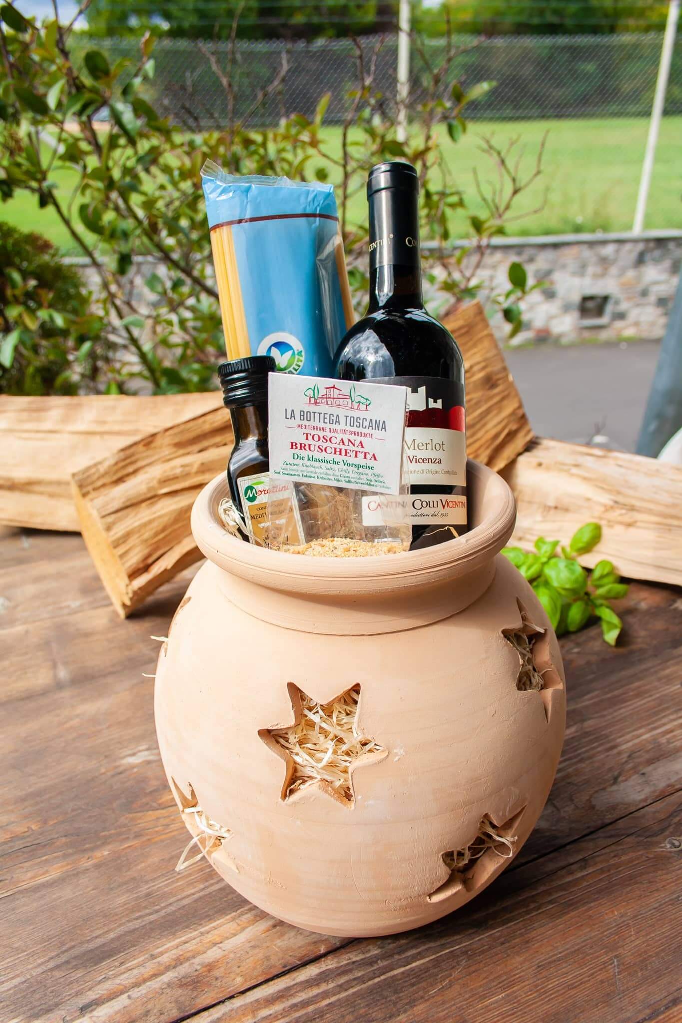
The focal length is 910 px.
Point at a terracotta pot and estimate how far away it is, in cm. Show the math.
Position in the image: (401, 707)
Opposite edges: (311, 928), (470, 461)
Span in pixels = sqrt((470 - 311)**2 + (928 - 461)**2) = 493 px
Actual span ~ 25.4 cm
Depth = focal length * actual span / span in pixels = 910 * 25.4 / 493 = 46.9 cm
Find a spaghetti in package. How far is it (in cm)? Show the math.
Position in the image: (277, 269)
Opposite edges: (251, 177), (310, 375)
Span in pixels = sqrt((310 - 251)**2 + (375 - 177)**2) = 207 px
Actual span ~ 13.3 cm
Depth = focal length * actual span / span in pixels = 910 * 13.3 / 207 = 58.5 cm
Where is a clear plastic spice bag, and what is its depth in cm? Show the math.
Position in the image: (339, 522)
Opposite edges: (268, 520), (409, 524)
Span in pixels = sqrt((409 - 268)**2 + (524 - 520)**2) = 141 px
Actual span ~ 8.1 cm
Depth = focal length * actual span / span in pixels = 910 * 8.1 / 141 = 52.3 cm
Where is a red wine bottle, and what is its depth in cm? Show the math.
Position in the image: (411, 358)
Opposite edges: (377, 165), (445, 539)
Span in pixels = sqrt((445 - 377)**2 + (539 - 165)**2) = 380 px
Actual span ~ 21.8 cm
Depth = focal length * actual span / span in pixels = 910 * 21.8 / 380 = 52.2 cm
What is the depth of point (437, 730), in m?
0.454
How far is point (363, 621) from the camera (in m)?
0.459
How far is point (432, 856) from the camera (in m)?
0.466
